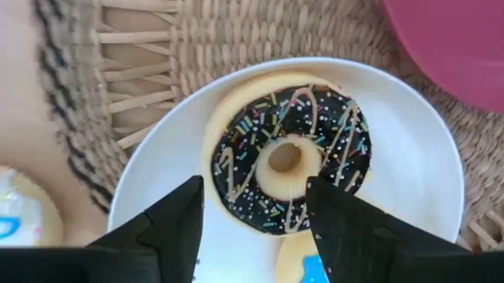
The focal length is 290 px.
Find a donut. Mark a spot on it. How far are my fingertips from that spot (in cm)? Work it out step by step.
Where the fingertips would meet: pixel (260, 193), depth ≈ 10.9 cm
Donut: pixel (288, 135), depth ≈ 12.5 cm
Ahead = object depth − fingertip depth = 12.5 − 10.9 = 1.6 cm
Right of the fingertips ≈ 1.4 cm
Down from the fingertips ≈ -2.3 cm
Total distance = √(ahead² + right² + down²) = √(1.6² + 1.4² + (-2.3)²) = 3.1 cm
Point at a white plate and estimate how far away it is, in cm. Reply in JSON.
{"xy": [413, 186], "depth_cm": 15.7}
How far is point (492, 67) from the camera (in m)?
0.14
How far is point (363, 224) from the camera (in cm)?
6.9
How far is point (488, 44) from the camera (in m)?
0.14
